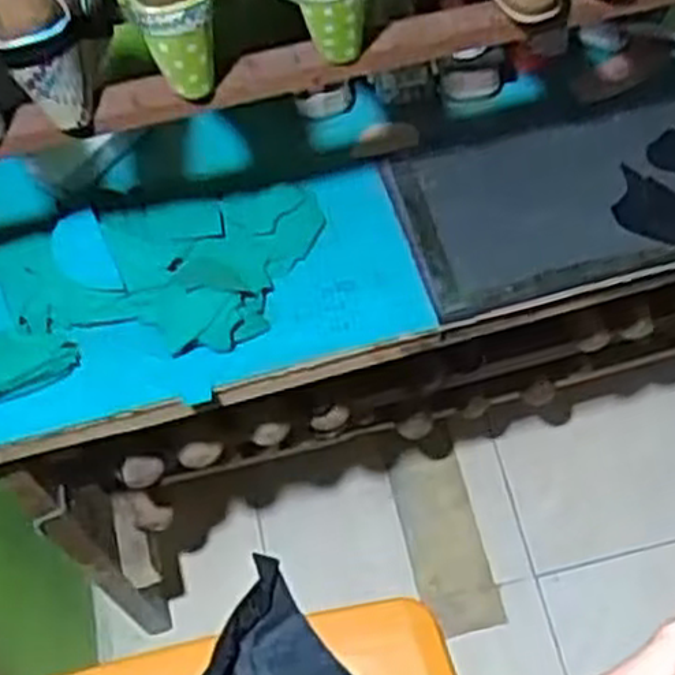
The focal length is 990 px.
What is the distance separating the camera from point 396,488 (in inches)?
64.90

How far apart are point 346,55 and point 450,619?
911mm

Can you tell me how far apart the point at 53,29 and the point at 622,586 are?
1139 mm

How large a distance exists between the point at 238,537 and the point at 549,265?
79.4 cm

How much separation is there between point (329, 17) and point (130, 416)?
451 mm

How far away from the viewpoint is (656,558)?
153.2cm

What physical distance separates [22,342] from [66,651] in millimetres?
430

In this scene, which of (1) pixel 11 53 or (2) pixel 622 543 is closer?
(1) pixel 11 53

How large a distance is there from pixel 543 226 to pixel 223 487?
70.0 centimetres

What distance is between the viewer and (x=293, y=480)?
1.643 meters

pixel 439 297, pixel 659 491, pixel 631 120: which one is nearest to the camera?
pixel 439 297

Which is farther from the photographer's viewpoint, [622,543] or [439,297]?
[622,543]

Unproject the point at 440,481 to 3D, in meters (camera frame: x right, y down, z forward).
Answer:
(0.173, 0.241, 1.642)

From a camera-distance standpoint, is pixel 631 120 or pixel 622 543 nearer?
pixel 631 120

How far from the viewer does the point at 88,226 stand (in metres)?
1.103

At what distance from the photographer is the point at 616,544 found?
155.6cm

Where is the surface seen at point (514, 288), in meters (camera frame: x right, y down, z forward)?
(0.193, -0.052, 1.072)

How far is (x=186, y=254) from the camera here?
1121mm

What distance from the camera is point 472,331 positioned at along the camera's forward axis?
3.596 ft

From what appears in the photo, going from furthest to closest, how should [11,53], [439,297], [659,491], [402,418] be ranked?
[659,491], [402,418], [439,297], [11,53]

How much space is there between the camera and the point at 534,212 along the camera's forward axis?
1135mm

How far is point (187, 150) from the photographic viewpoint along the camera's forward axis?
1.212 meters

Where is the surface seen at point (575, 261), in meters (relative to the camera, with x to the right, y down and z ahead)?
(0.260, -0.083, 1.070)
